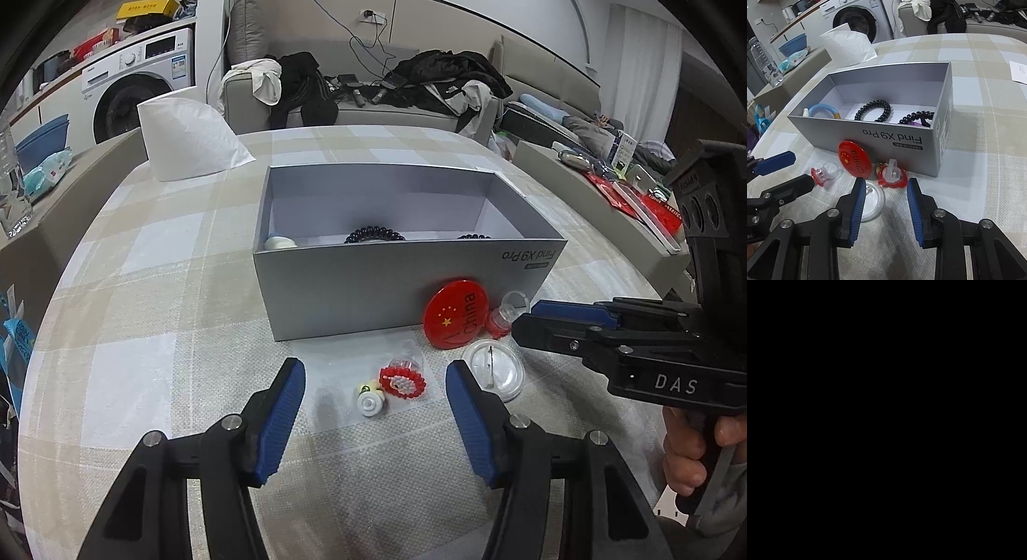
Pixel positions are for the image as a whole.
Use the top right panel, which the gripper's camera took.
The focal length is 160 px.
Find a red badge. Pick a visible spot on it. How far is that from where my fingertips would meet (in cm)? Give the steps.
Where the fingertips would meet: pixel (888, 184), depth ≈ 12.9 cm
Red badge: pixel (854, 159), depth ≈ 14.8 cm
Forward = object depth - fingertip depth = 14.8 - 12.9 = 1.9 cm
Right of the fingertips ≈ -3.2 cm
Down from the fingertips ≈ -1.9 cm
Distance = sqrt(forward^2 + right^2 + down^2) = sqrt(1.9^2 + (-3.2)^2 + (-1.9)^2) = 4.2 cm
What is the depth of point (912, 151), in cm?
12.0
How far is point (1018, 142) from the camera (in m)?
0.127
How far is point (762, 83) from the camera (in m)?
1.625
